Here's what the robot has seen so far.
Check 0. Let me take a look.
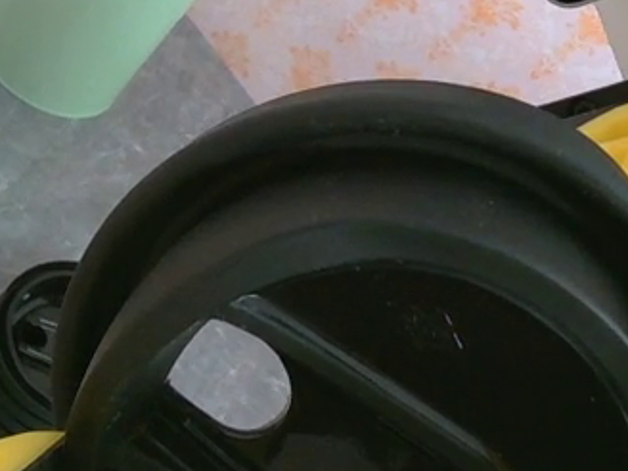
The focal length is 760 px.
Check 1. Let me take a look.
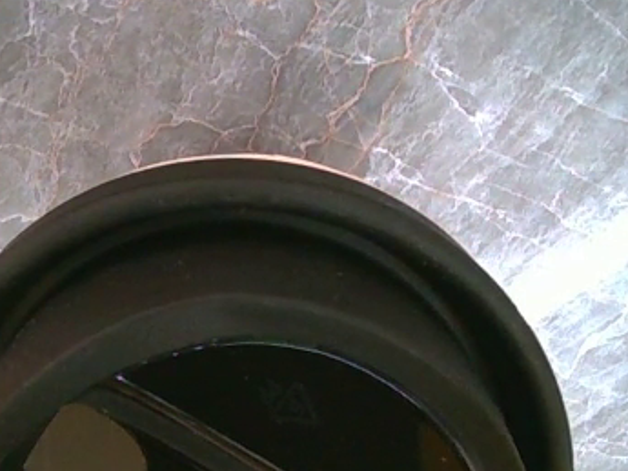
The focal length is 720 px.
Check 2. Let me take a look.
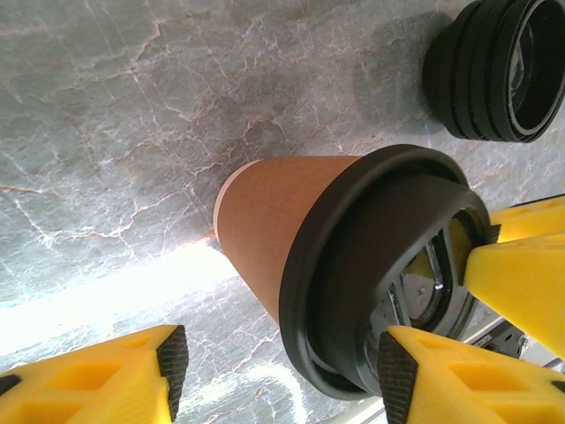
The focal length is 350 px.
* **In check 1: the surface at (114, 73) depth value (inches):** 7
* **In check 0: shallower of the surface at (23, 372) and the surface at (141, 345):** surface at (141, 345)
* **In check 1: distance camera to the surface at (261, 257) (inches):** 3
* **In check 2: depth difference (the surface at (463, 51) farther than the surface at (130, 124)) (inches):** 2
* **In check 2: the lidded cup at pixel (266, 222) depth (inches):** 5
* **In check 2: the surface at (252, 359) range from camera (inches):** 9
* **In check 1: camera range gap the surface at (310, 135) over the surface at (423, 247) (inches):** 4
